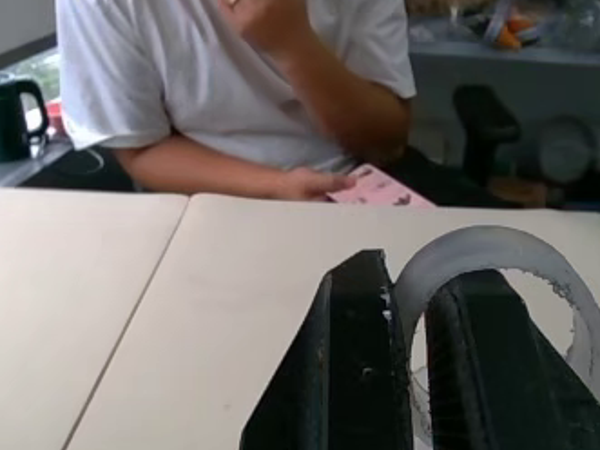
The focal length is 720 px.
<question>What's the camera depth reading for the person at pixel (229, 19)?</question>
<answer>85.7 centimeters</answer>
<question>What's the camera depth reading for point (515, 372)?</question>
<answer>6.9 centimeters</answer>
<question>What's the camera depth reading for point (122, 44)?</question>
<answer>87.7 centimeters</answer>
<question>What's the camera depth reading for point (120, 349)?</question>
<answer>45.9 centimeters</answer>
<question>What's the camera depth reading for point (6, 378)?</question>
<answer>43.2 centimeters</answer>
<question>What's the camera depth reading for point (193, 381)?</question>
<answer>43.2 centimeters</answer>
